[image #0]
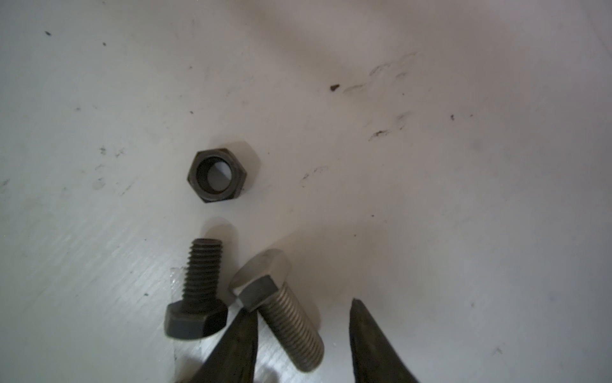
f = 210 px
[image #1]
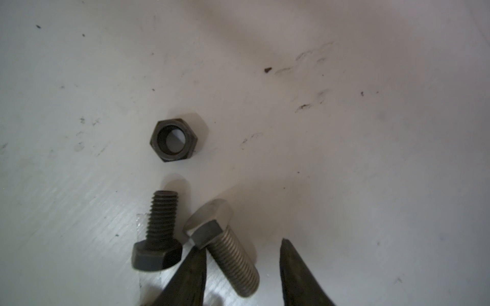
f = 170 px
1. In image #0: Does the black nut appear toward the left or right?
Left
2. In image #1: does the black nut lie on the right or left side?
Left
